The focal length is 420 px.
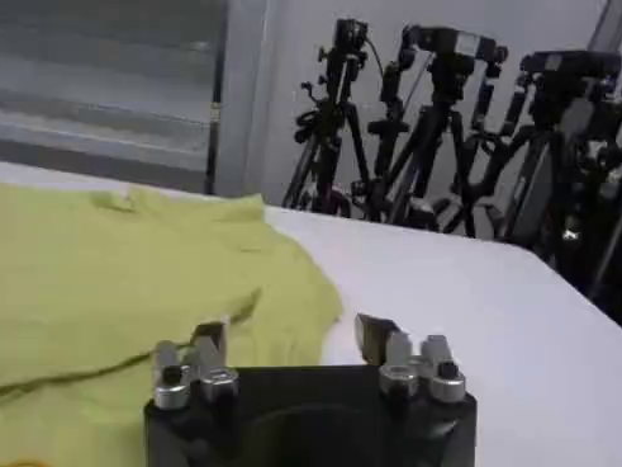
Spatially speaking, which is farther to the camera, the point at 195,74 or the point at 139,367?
the point at 195,74

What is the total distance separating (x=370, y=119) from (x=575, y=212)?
0.675 metres

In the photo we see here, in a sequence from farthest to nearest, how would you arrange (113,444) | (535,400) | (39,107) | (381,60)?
(381,60)
(39,107)
(535,400)
(113,444)

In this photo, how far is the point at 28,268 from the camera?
0.976 ft

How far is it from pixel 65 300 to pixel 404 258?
312 mm

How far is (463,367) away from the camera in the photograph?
288 millimetres

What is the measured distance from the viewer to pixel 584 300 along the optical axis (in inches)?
16.60

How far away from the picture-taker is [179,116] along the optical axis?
126.7cm

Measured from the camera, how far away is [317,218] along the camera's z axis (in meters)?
0.507

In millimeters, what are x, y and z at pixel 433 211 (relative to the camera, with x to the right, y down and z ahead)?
(339, -61, 1187)

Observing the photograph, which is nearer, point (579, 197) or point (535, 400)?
point (535, 400)

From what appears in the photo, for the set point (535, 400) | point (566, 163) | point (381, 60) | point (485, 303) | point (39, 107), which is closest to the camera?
point (535, 400)

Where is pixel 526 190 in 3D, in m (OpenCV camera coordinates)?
(0.545, -0.107, 1.095)

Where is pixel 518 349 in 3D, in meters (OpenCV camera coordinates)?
(0.155, 0.087, 0.320)

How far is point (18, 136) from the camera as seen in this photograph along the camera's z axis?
927mm

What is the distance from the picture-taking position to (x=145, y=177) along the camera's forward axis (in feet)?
4.216

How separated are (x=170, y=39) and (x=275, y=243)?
1.037 meters

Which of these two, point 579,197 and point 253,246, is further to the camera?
point 579,197

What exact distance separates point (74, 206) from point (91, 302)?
0.608ft

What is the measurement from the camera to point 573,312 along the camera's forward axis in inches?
15.49

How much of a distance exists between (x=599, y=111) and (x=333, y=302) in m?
0.927

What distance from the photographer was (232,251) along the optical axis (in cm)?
38.0

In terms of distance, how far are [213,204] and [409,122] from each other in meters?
1.073
